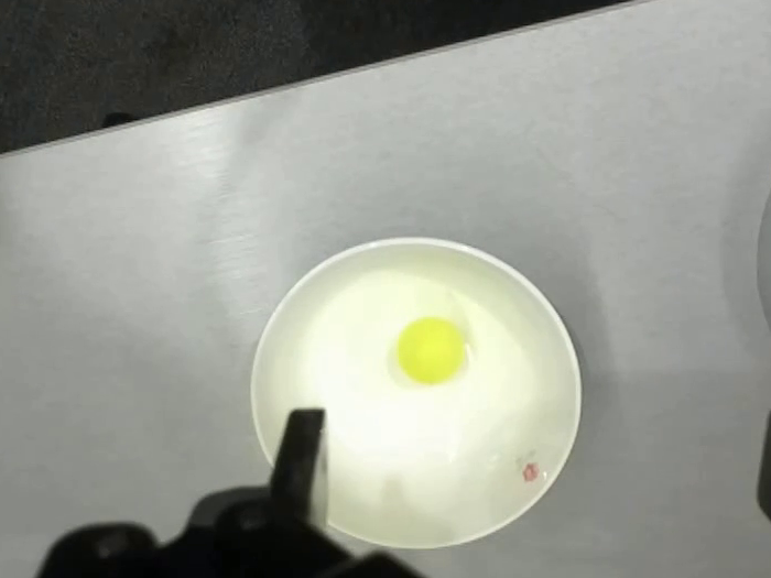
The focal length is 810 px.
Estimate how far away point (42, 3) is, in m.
1.214
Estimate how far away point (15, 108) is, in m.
1.264
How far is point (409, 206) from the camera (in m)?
0.479
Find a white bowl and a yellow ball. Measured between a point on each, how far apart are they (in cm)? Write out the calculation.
White bowl: at (447, 453), depth ≈ 49.3 cm
Yellow ball: at (432, 339), depth ≈ 46.4 cm
Difference across the image ≈ 7.0 cm
Depth difference = 49.3 - 46.4 = 2.9 cm
Straight-line distance = √(difference across the image² + depth difference²) = √(7.0² + 2.9²) = 7.6 cm
